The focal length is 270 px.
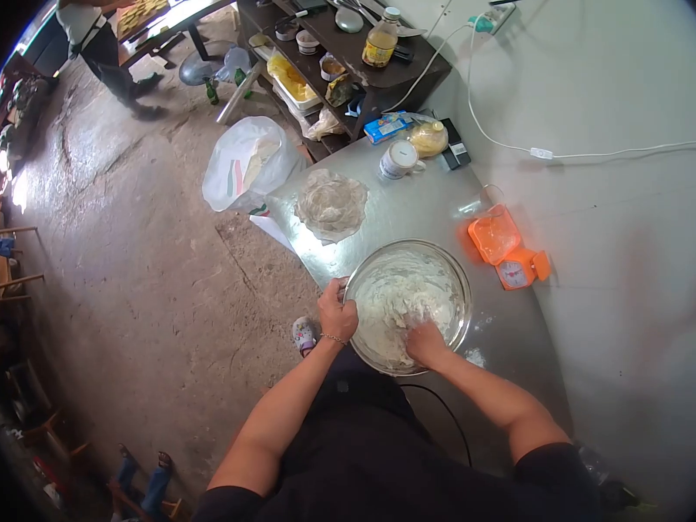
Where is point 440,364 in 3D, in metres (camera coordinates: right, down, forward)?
(0.197, 0.223, 0.522)

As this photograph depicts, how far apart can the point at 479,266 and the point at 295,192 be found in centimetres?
59.9

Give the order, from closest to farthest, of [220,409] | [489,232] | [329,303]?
[329,303] → [489,232] → [220,409]

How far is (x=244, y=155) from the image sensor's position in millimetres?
904

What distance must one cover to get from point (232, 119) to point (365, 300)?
1.451m

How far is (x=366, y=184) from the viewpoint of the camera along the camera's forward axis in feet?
2.361

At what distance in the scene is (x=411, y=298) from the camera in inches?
25.01

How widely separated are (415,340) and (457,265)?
20.1cm

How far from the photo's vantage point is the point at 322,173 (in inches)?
27.72

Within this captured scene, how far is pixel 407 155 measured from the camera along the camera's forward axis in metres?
0.638

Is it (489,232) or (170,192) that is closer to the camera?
(489,232)

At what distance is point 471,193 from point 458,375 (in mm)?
568

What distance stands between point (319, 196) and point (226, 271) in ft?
3.111

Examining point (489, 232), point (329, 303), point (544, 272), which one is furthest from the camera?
point (489, 232)

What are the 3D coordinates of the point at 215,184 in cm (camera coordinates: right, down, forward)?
(-46.0, -26.3, 81.8)

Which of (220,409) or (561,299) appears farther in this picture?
(220,409)

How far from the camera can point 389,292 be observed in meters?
0.712

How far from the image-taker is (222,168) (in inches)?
32.29

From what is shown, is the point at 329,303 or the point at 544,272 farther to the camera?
the point at 544,272

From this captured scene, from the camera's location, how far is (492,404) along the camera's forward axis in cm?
39.2

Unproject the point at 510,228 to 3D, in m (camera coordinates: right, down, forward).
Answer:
(0.526, -0.108, 0.748)

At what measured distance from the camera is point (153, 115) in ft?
4.364

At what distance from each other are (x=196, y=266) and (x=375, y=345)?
1.202 metres
